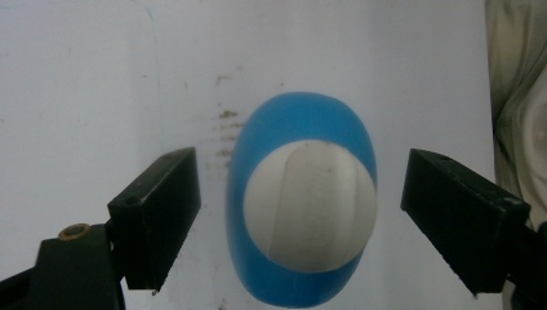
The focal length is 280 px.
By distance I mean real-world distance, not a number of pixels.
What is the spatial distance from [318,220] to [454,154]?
24.5 cm

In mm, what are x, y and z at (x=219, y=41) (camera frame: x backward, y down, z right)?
(-254, -103, -49)

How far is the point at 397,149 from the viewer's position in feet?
0.83

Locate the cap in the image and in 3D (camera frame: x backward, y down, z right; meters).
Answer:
[310, 207], at (-0.060, 0.011, 0.008)

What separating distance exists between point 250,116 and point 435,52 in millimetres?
176

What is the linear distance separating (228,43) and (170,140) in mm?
103

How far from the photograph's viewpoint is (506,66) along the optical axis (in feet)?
1.18

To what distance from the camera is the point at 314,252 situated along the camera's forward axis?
0.211ft

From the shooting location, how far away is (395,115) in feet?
0.82

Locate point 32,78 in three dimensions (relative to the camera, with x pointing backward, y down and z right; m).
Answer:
(-0.258, -0.072, -0.224)

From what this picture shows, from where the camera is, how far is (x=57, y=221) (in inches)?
10.22

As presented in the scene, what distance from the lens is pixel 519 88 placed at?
0.36 meters

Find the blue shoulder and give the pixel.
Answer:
(303, 116)

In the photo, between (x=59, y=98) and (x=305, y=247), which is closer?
(x=305, y=247)

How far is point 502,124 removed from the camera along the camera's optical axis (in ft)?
1.25

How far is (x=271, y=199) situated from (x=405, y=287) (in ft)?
0.83

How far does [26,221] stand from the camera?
260 mm

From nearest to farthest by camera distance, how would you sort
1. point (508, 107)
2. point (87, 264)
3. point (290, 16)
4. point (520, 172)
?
point (87, 264)
point (290, 16)
point (520, 172)
point (508, 107)

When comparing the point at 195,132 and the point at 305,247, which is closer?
the point at 305,247
